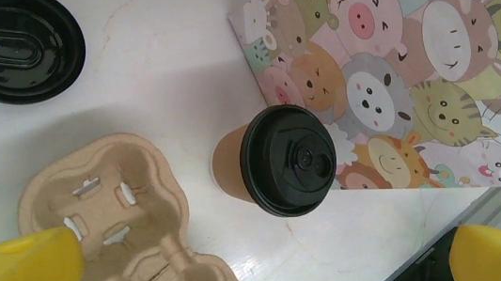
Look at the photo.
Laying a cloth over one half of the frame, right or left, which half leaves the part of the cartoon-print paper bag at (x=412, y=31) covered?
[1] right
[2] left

1

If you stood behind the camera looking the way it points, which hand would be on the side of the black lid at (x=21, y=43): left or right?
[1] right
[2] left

2

